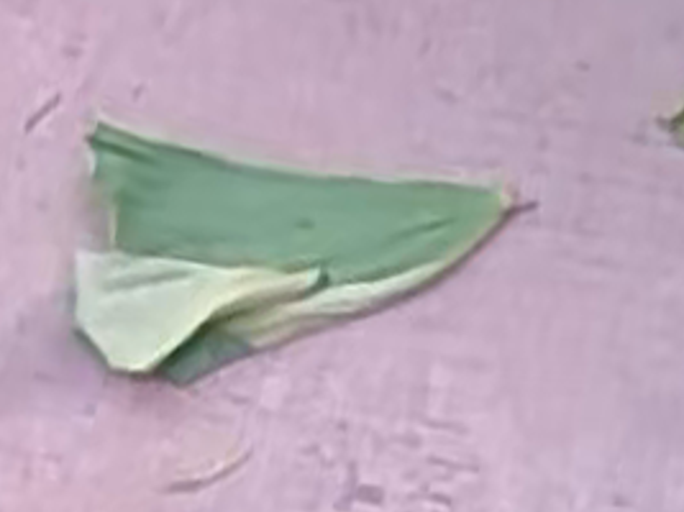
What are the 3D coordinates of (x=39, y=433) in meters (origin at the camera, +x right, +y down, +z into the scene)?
(-0.152, 0.089, 0.981)

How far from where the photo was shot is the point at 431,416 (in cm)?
99.9

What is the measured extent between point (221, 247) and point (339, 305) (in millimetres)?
80

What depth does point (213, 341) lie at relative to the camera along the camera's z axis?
1.005 metres

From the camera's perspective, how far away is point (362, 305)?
1.058 metres

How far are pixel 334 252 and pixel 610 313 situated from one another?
0.154 m

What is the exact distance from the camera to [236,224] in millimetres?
1101

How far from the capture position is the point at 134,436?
978 millimetres

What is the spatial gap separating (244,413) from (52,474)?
0.101 m

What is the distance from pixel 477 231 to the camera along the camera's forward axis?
3.649ft

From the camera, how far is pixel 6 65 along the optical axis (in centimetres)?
122.8

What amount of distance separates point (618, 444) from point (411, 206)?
8.14 inches

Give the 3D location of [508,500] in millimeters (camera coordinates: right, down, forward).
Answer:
(80, 118, 961)

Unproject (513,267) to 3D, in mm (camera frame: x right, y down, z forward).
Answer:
(95, 6, 1092)

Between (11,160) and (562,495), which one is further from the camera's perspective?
(11,160)

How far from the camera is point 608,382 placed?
103.0cm

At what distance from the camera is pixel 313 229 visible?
1.102 metres

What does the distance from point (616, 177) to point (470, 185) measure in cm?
9.0

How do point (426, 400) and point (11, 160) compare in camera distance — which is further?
point (11, 160)

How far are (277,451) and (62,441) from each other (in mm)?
108
